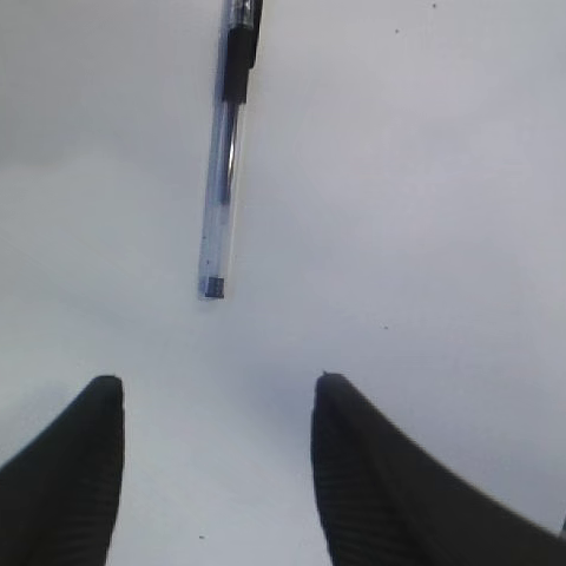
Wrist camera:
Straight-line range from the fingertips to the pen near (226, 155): 14.6 centimeters.
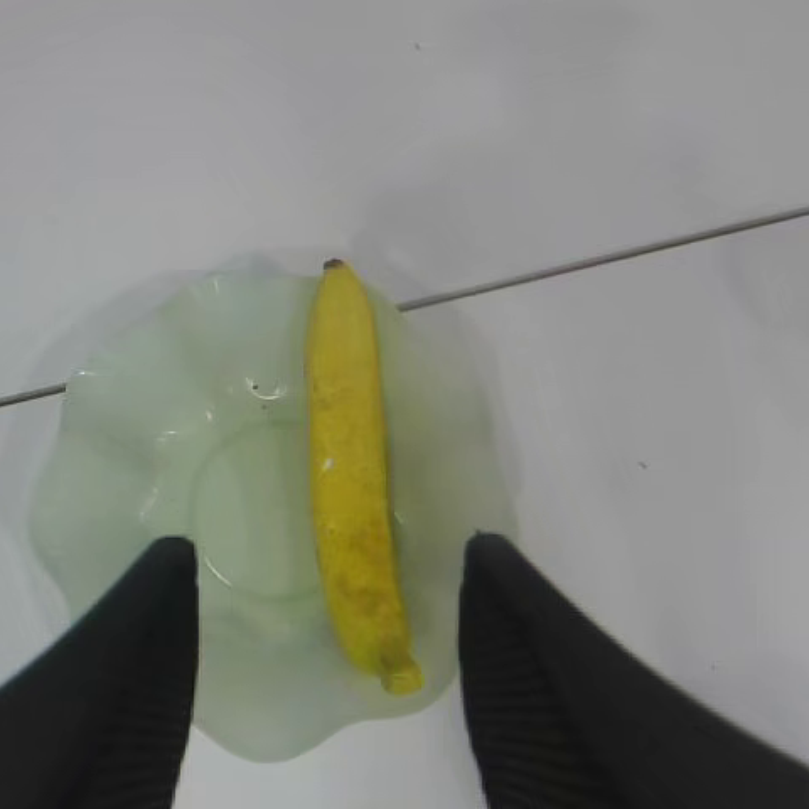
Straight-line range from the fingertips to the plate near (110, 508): 29.7 centimeters.
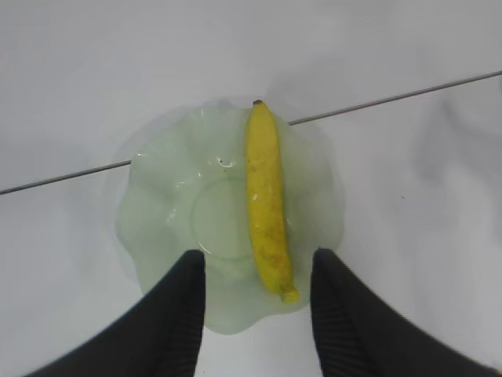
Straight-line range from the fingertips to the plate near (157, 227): 29.1 centimeters.
